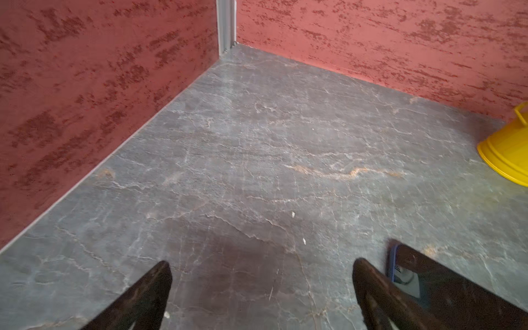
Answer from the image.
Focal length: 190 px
> How much more must the gripper move forward for its fingers to be level with the blue-edged phone at x=466, y=307?
33 mm.
> Is the blue-edged phone at x=466, y=307 located at the right of the gripper, in this picture?
Yes.
